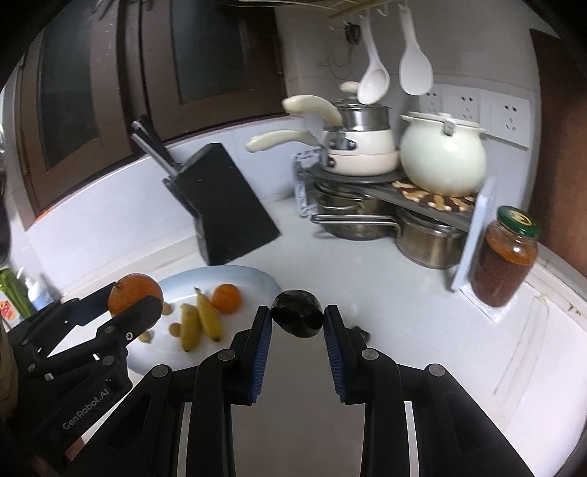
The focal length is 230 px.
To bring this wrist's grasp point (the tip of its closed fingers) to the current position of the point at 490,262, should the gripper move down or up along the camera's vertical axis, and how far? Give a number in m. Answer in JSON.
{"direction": "up", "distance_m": 0.022}

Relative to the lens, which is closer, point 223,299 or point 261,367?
point 261,367

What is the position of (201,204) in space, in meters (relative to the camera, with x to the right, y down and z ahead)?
(-0.166, -0.084, 0.364)

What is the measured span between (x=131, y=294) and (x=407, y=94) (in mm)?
587

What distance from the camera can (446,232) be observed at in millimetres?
305

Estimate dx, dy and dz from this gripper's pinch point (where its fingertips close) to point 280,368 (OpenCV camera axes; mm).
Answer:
(-22, 108, 125)

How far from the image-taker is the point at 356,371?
0.226 ft

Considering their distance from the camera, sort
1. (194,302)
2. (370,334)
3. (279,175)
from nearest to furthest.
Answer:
(370,334)
(194,302)
(279,175)

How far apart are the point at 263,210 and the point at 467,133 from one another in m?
0.398

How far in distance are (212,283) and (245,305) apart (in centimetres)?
9.2

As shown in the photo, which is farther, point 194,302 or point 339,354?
point 194,302

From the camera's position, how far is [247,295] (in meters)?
0.362

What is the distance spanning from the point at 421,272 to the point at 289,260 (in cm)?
24.8

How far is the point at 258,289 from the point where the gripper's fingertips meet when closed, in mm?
243

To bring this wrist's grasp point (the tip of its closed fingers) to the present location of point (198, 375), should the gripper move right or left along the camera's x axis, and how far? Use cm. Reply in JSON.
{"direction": "left", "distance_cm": 3.3}

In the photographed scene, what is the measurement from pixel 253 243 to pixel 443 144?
15.65 inches

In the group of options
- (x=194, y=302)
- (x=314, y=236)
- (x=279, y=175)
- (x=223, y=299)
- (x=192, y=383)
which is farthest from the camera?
(x=279, y=175)

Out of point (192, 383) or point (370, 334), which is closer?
point (192, 383)

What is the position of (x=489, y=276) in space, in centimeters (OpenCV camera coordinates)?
(29.1, 3.7, 24.7)

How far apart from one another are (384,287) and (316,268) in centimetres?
12.7

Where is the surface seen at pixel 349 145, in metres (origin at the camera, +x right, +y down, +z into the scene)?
(0.095, -0.193, 0.369)

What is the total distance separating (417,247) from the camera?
14.24 inches

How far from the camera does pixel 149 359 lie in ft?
0.857

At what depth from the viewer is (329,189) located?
438 millimetres

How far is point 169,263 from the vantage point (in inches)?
18.73

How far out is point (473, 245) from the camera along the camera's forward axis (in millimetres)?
236

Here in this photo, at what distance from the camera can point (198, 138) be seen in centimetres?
40.9
